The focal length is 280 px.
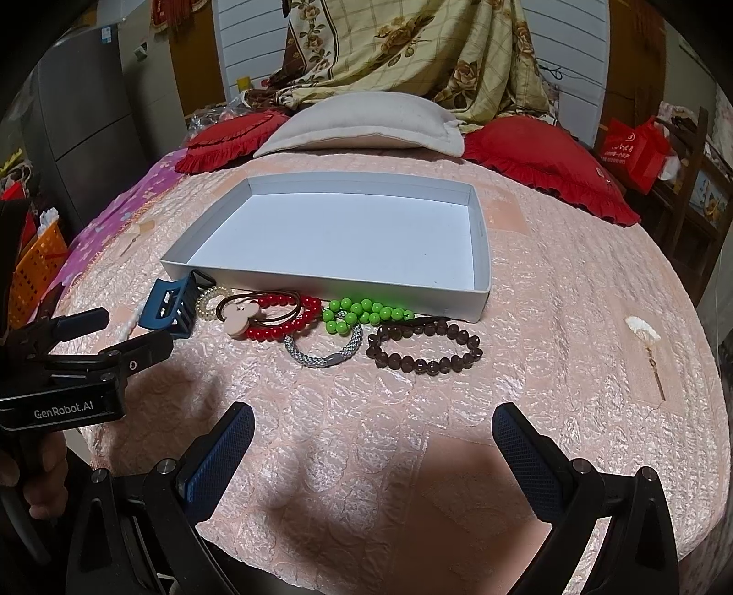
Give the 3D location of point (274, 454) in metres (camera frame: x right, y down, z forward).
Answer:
(-0.061, 0.083, 0.161)

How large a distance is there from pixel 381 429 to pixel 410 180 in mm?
313

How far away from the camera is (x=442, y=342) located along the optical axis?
211 mm

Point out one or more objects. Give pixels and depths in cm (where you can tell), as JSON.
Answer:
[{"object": "pink mouse charm", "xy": [241, 315], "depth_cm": 21.7}, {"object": "dark brown bead bracelet", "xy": [423, 352]}, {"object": "silver bracelet", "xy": [320, 354]}, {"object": "red bead bracelet", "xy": [293, 325]}, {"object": "orange basket", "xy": [32, 270]}, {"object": "empty white tray", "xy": [481, 293], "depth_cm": 19.4}]

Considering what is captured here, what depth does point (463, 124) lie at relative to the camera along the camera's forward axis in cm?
76.4

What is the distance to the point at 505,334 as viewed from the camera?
0.211m

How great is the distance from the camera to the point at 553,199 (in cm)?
37.2

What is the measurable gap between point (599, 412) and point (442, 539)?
6.00 inches

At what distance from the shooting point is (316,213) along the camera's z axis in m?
0.332

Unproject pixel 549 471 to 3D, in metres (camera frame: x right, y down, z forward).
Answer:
(0.053, 0.043, 0.062)

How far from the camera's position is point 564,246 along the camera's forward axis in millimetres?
287

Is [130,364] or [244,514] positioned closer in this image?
[130,364]

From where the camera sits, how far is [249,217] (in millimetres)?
346

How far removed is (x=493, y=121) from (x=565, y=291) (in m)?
0.516

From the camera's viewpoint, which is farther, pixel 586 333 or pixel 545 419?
pixel 586 333

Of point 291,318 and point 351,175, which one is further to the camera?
point 351,175

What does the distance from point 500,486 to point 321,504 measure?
0.360ft

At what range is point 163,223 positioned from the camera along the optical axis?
0.381m
